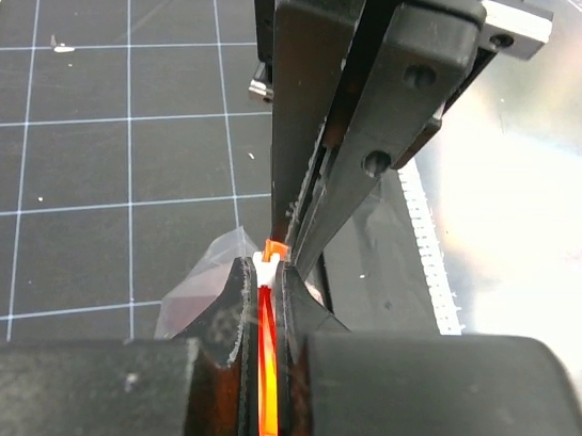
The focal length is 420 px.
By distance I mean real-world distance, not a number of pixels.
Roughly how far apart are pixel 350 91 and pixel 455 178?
409 mm

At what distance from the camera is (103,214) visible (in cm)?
41.9

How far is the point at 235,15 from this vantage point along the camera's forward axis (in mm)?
537

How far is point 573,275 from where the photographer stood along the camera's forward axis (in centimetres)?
47.1

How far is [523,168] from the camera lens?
0.51 m

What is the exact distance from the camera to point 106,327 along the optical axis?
15.04 inches

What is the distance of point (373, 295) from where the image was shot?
1.405 ft

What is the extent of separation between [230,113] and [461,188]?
282mm

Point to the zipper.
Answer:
(267,387)

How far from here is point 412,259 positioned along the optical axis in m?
0.45

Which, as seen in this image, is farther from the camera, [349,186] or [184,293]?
[184,293]

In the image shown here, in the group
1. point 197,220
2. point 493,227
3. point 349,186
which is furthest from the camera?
point 493,227

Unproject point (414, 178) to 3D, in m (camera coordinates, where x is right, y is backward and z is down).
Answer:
(0.141, -0.484, -0.045)

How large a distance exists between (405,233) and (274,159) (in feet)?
1.13

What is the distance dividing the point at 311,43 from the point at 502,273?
16.86 inches

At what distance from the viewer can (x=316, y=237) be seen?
0.15m

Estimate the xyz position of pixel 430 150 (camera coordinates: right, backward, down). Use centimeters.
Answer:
(16.5, -50.2, -8.0)

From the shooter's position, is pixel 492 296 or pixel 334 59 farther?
pixel 492 296
